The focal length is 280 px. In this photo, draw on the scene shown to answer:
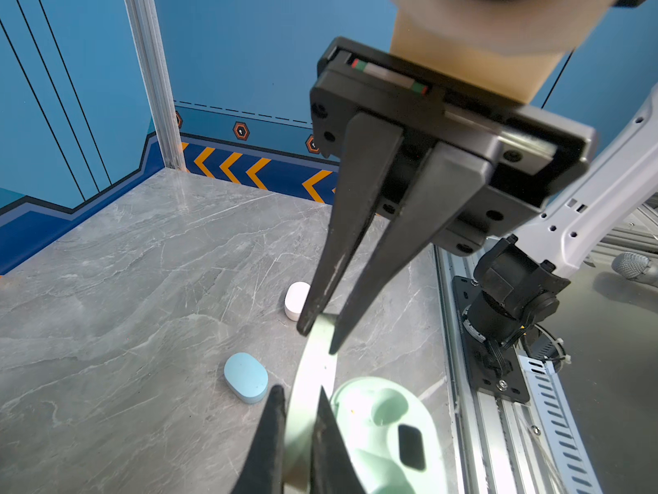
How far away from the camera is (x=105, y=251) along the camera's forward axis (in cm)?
46.4

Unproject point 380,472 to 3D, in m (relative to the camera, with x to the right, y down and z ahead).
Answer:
(0.016, 0.068, 0.093)

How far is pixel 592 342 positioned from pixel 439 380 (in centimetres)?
27.4

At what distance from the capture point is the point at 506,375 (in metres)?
0.409

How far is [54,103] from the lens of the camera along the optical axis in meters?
0.443

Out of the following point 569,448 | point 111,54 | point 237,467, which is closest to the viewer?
point 237,467

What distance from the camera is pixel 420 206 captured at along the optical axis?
9.8cm

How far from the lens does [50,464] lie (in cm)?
25.3

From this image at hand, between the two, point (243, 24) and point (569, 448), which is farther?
point (243, 24)

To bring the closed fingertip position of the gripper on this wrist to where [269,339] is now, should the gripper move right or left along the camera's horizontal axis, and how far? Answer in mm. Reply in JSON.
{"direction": "left", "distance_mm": 77}

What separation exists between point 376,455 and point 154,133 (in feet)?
2.760

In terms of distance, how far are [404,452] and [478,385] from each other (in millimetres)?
352

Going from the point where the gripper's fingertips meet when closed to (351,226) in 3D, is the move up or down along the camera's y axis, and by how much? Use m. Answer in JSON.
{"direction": "up", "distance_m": 0.056}

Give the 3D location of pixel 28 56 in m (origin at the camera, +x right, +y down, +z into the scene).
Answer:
(-0.495, -0.293, 0.393)

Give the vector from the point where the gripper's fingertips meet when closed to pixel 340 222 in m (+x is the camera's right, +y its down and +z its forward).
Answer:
(0.016, -0.058, 0.008)

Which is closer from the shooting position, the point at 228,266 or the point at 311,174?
the point at 228,266

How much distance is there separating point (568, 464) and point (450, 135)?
424mm

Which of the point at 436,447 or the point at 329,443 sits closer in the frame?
the point at 329,443

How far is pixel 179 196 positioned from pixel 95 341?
0.359m

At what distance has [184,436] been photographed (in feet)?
0.962

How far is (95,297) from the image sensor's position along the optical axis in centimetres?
39.5

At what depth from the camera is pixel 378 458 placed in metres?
0.097

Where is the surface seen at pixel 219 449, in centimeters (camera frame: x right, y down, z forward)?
(-12.0, 20.6, 29.2)

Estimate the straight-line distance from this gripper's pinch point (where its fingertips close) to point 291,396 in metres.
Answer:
0.015

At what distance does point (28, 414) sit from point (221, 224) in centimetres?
38.2

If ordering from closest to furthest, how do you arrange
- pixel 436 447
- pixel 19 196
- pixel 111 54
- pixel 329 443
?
pixel 329 443 → pixel 436 447 → pixel 19 196 → pixel 111 54

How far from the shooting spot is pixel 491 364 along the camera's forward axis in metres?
0.412
